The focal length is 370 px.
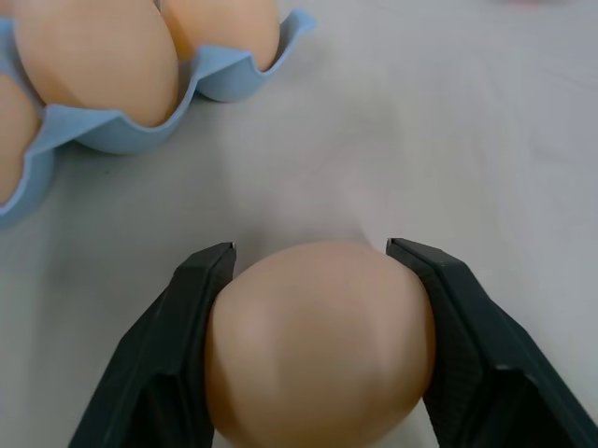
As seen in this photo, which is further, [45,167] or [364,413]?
[45,167]

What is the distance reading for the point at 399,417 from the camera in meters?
0.066

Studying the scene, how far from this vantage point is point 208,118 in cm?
13.6

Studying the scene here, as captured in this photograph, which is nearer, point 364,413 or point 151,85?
point 364,413

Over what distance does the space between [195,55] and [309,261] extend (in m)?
0.080

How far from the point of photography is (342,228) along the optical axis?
0.386ft

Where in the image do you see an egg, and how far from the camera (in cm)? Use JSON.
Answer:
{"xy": [318, 342], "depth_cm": 6.3}

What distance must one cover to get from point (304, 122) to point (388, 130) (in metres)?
0.033

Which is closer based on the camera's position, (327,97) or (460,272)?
(460,272)

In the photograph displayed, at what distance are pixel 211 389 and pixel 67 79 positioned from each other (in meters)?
0.085

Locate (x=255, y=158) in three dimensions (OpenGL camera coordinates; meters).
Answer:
(-0.013, 0.023, -0.130)

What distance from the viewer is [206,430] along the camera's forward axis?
64 millimetres

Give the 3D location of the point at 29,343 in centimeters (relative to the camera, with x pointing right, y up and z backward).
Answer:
(-6.6, -3.0, -9.1)

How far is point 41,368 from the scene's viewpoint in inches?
3.46

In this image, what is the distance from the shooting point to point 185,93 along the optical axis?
0.112 meters

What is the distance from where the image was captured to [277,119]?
140 millimetres

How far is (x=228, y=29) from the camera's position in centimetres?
11.7

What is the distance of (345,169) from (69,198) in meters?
0.091
